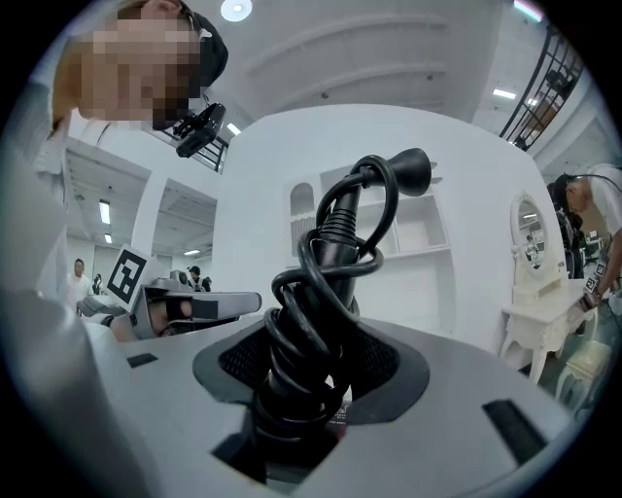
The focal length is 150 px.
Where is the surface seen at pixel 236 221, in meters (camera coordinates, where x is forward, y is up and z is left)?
(1.613, 0.305, 0.891)

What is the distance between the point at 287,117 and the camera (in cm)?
162.6

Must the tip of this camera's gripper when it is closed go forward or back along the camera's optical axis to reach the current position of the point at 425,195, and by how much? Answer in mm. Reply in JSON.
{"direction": "forward", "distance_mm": 590}

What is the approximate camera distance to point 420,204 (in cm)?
80.3

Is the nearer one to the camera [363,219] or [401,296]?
[401,296]

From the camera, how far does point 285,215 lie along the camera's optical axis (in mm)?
1014

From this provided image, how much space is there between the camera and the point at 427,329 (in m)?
0.759

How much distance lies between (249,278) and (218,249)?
0.698 meters

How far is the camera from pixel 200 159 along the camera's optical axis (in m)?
1.771

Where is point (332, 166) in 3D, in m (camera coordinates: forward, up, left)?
(1.214, 0.718, -0.186)

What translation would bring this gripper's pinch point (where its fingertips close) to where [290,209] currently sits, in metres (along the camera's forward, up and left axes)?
(0.902, 0.316, 0.148)

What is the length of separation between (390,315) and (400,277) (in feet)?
0.881

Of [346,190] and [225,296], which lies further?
[225,296]

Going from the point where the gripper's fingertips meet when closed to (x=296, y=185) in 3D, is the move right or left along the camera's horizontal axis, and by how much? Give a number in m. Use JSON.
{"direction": "left", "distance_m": 0.104}

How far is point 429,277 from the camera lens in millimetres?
822

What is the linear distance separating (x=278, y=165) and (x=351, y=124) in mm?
883

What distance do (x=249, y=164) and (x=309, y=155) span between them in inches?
35.34

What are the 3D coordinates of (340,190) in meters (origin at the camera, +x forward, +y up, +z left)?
(0.101, 0.041, -0.021)

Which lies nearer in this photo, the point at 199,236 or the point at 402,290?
the point at 402,290

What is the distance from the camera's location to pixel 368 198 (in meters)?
1.065

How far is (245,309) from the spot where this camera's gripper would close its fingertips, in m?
0.081

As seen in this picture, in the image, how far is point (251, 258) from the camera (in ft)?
4.691

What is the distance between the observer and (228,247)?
5.280ft

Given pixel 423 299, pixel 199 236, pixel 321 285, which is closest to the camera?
pixel 321 285

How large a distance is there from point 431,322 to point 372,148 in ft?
4.706

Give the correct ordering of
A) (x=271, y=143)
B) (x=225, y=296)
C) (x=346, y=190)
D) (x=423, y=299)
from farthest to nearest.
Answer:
(x=271, y=143) > (x=423, y=299) > (x=225, y=296) > (x=346, y=190)

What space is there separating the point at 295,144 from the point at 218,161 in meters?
1.556
